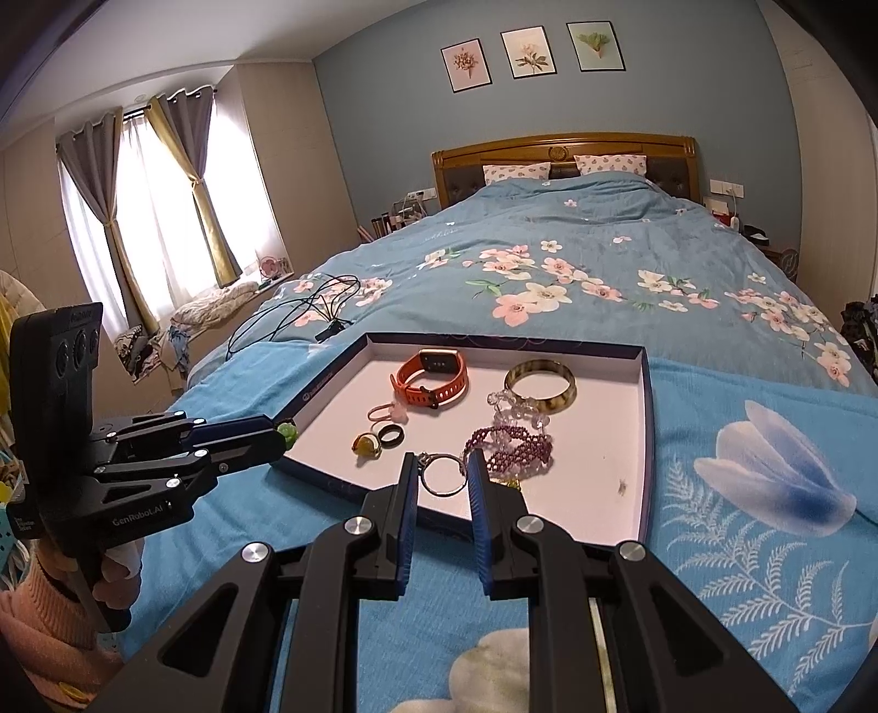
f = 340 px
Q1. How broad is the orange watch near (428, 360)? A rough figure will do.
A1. About 7 cm

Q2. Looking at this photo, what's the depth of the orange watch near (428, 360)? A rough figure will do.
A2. About 33 cm

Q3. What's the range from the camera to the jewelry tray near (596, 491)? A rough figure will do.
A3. About 19 cm

